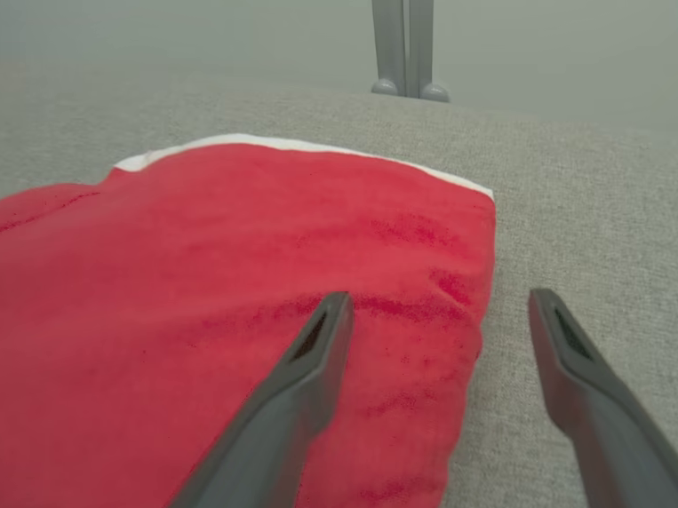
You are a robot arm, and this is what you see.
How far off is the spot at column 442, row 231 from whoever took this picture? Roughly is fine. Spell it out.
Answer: thirteen centimetres
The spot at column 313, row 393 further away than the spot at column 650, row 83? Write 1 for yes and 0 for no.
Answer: 0
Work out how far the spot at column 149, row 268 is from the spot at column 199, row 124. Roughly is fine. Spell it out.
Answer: eighteen centimetres
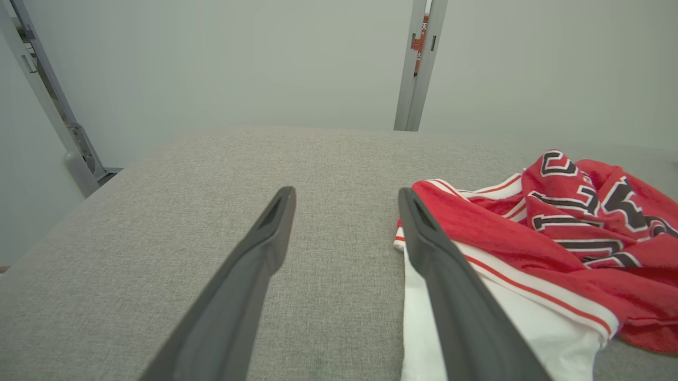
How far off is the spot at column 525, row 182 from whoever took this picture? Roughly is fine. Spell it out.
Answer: twenty-four centimetres
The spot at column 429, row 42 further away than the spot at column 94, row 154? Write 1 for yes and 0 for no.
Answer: 0
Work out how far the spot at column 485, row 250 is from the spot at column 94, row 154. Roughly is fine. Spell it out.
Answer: one hundred eleven centimetres
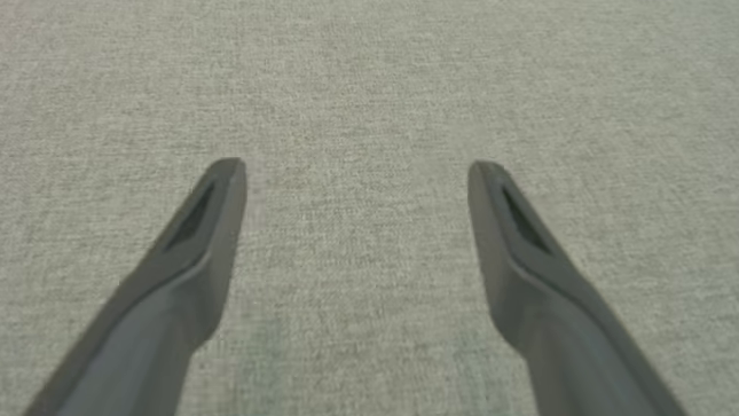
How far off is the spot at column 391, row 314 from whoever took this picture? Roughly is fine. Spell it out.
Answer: fourteen centimetres
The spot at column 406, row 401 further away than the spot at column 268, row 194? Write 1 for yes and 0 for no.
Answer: 0
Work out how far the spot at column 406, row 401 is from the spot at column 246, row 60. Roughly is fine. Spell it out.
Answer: fourteen centimetres
